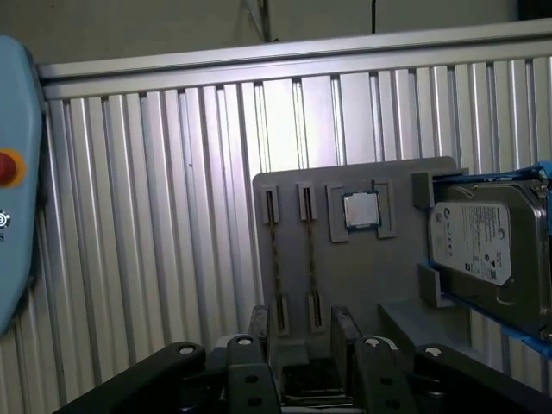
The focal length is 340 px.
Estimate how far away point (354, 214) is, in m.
0.33
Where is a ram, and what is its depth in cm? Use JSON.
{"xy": [310, 260], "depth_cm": 34.3}
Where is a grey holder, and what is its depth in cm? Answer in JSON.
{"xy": [397, 260], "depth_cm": 34.5}
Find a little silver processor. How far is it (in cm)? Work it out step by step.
Location: (362, 210)
Endpoints: (360, 192), (363, 227)
Apparent size = √((363 - 360)² + (227 - 192)²) = 35 px
Physical size ≈ 3.5 cm
Distance = focal length × physical size / apparent size = 340 × 3.5 / 35 = 34.0 cm
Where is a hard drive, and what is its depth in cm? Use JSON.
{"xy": [483, 242], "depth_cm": 25.2}
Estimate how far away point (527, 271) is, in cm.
21.1
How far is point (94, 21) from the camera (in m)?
0.92
